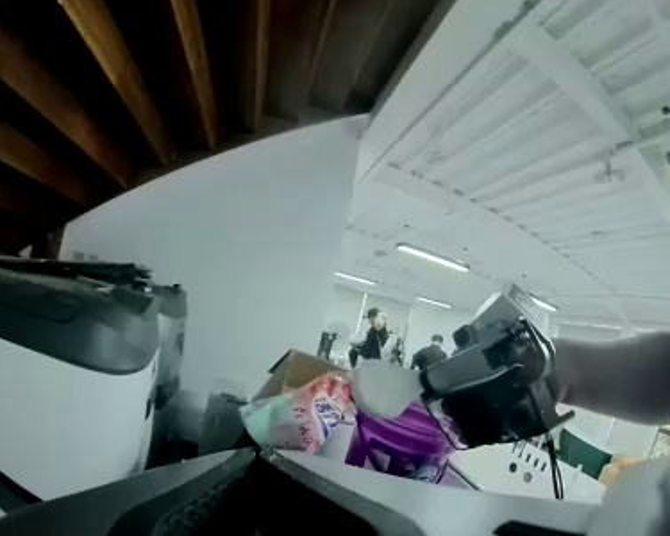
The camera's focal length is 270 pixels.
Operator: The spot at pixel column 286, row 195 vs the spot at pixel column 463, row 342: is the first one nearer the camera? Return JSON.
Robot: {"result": false}
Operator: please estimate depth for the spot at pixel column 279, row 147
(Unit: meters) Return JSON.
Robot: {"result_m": 1.61}
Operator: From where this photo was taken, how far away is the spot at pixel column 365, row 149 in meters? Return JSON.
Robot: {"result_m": 2.03}
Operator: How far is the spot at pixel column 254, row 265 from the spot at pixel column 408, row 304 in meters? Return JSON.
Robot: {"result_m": 4.58}
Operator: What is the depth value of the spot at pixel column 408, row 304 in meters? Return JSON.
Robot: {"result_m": 5.61}
